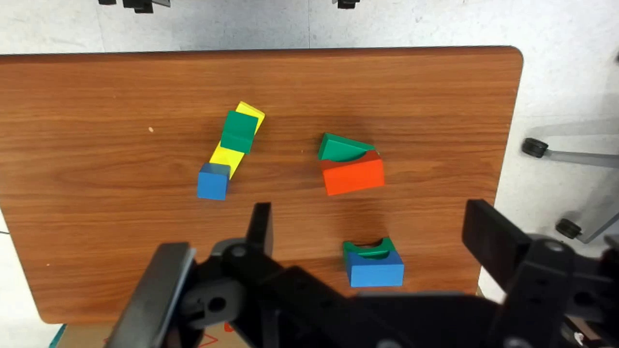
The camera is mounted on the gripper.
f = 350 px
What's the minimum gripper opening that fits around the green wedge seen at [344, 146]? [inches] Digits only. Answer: 1.0
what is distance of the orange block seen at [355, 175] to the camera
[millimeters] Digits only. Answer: 375
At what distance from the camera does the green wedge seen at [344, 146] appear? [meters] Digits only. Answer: 0.384
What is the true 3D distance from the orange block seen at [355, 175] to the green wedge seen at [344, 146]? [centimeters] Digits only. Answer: 3.4
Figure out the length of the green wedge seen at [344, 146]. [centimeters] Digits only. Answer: 4.7
